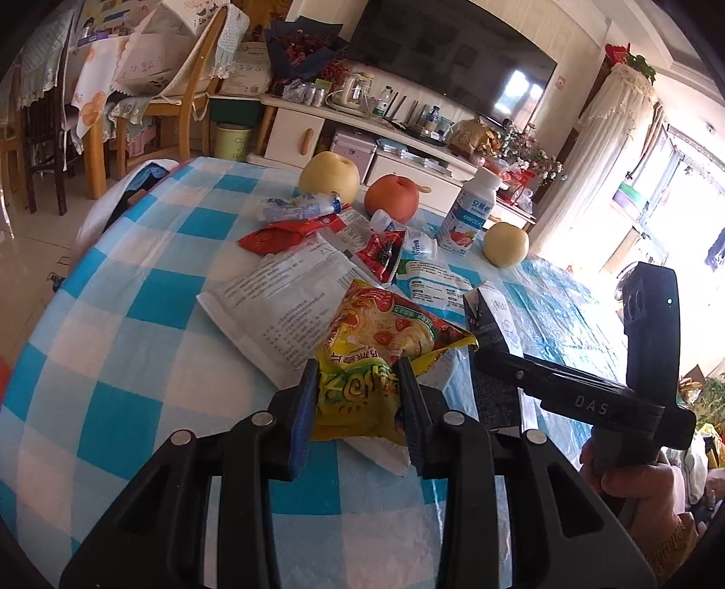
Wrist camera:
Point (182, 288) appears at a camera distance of 20 cm.
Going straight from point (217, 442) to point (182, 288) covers 17 cm.
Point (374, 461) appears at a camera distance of 16 cm.
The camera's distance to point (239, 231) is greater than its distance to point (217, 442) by 20 cm.
